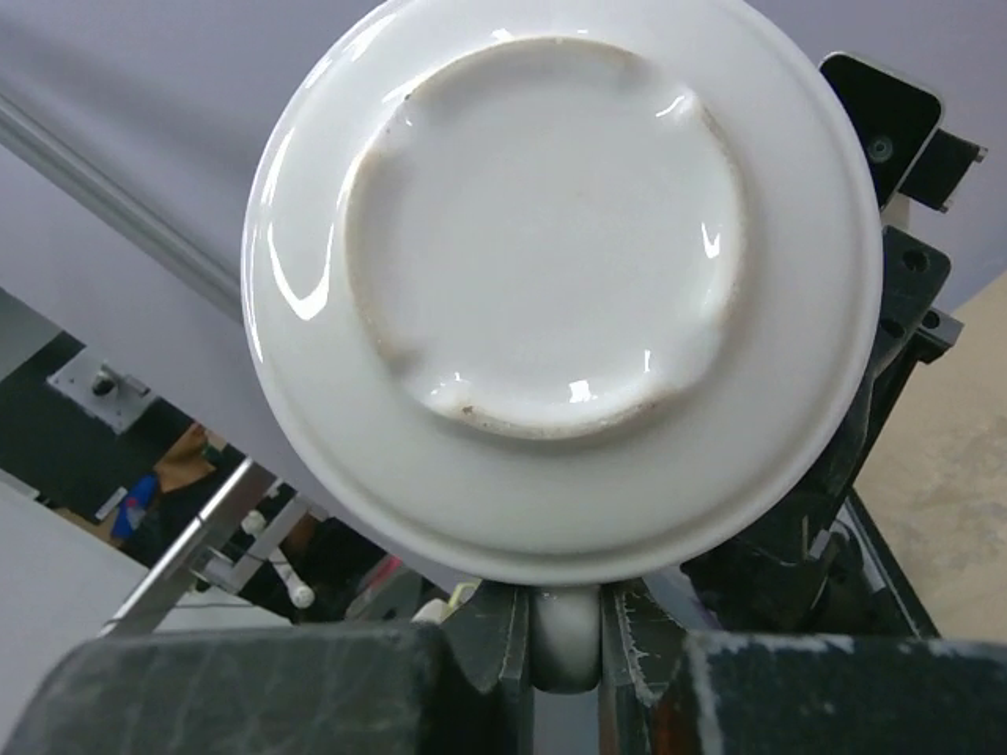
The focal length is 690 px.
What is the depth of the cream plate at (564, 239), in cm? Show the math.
True span ≈ 10.2 cm
Edge pixels: (244, 292), (878, 292)
Span in the image = 878 - 244 = 634 px
Depth = focal length × true span / span in the image = 690 × 10.2 / 634 = 11.1 cm
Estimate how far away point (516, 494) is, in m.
0.11
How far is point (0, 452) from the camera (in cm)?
94.5
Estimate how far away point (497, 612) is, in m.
0.10
